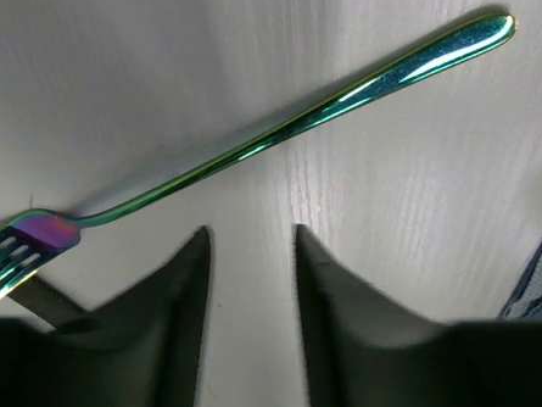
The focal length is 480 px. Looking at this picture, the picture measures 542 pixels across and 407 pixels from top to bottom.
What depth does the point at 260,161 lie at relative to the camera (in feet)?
0.504

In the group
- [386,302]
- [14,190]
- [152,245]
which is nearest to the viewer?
[386,302]

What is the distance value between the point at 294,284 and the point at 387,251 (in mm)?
44

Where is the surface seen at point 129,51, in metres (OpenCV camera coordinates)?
(-0.037, -0.040, 0.121)

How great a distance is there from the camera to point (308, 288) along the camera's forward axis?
9.7cm

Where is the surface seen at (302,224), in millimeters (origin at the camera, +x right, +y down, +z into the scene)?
(11, 7, 172)

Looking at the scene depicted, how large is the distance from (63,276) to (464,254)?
6.58 inches

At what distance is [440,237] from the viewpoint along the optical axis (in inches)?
7.54

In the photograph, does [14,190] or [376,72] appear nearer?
[376,72]

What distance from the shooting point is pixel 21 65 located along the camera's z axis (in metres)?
0.122

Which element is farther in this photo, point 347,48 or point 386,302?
point 347,48

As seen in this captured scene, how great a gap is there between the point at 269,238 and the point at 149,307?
104mm

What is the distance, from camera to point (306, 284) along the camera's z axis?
100 mm

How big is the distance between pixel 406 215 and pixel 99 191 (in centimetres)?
11.1

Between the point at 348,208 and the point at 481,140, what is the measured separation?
0.164 feet

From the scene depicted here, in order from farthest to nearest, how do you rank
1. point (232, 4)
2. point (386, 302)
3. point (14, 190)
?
point (14, 190)
point (232, 4)
point (386, 302)

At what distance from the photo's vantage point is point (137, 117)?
0.450 ft

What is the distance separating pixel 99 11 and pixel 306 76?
0.184ft

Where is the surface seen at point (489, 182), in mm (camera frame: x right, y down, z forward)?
(76, -8, 168)

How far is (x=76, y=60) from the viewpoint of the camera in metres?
0.122

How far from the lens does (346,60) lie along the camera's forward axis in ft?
0.416

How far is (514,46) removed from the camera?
127 mm
